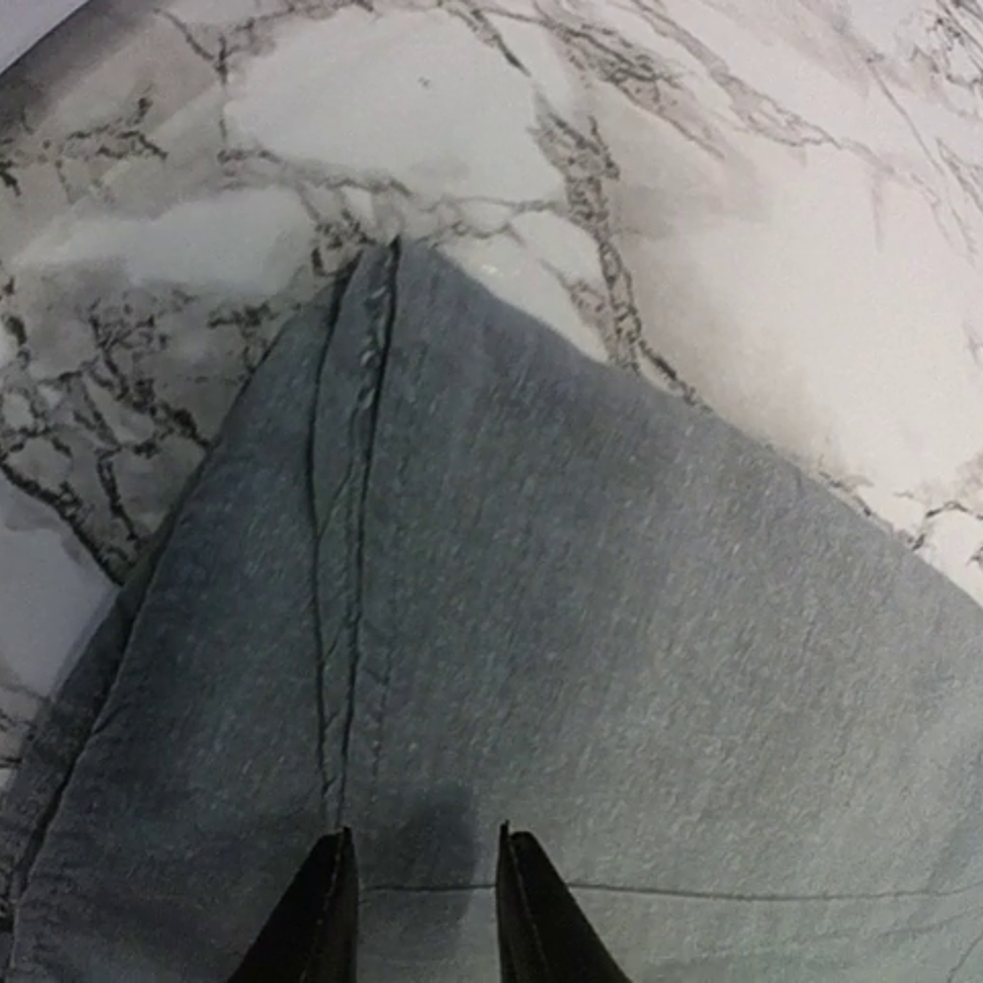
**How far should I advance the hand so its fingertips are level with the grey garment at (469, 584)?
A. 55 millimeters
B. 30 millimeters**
B. 30 millimeters

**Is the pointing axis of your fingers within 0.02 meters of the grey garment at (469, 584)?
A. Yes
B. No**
B. No

